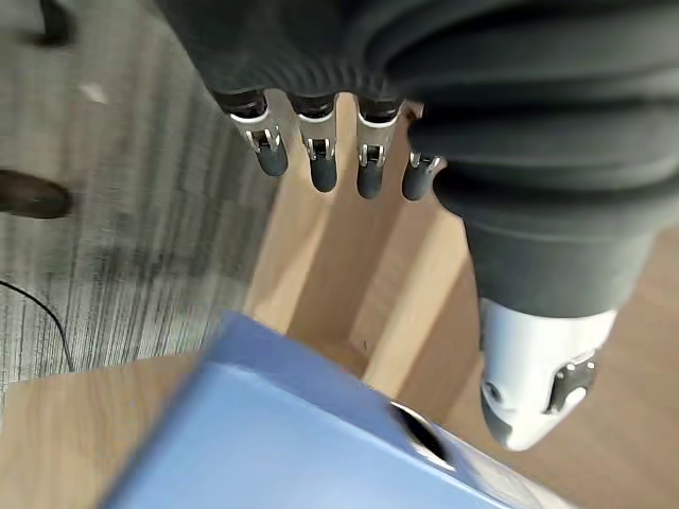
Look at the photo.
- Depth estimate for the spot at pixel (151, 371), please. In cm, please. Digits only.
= 69.6
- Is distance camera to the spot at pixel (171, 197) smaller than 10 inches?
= no
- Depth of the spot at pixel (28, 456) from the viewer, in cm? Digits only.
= 49.2
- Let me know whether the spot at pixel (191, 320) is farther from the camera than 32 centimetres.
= yes
